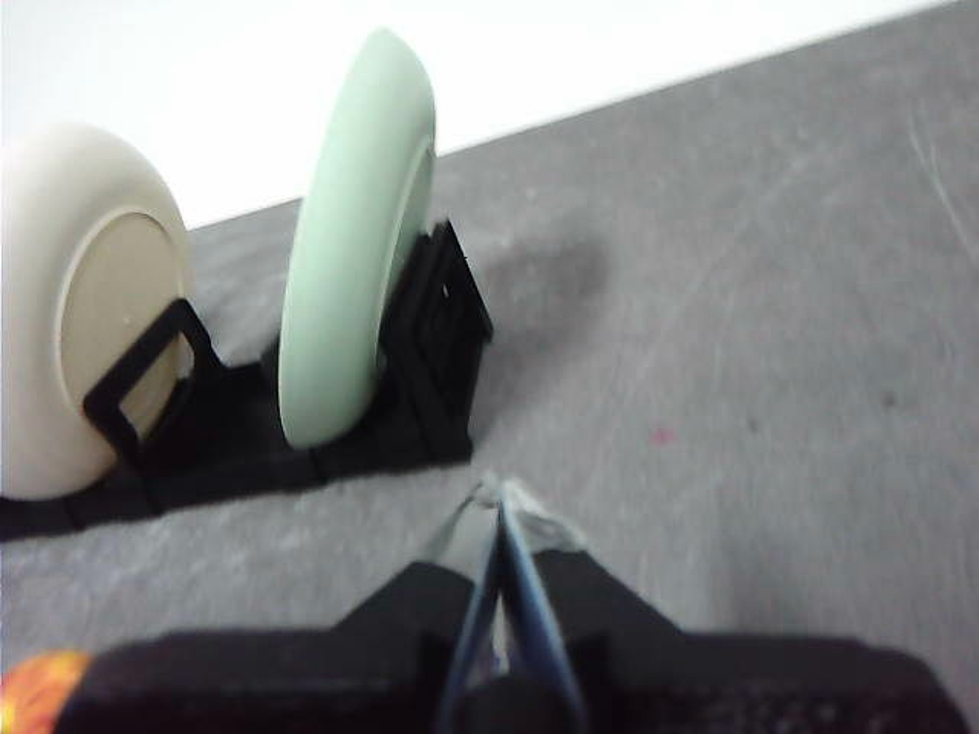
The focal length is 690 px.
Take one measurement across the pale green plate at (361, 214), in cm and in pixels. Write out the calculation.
Physical size: about 17.6 cm
Edge pixels: (294, 445), (411, 52)
Apparent size = sqrt((411 - 294)^2 + (445 - 52)^2) = 410 px
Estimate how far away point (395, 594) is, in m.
0.09
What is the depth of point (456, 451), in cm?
32.9
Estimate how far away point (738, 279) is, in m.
0.38
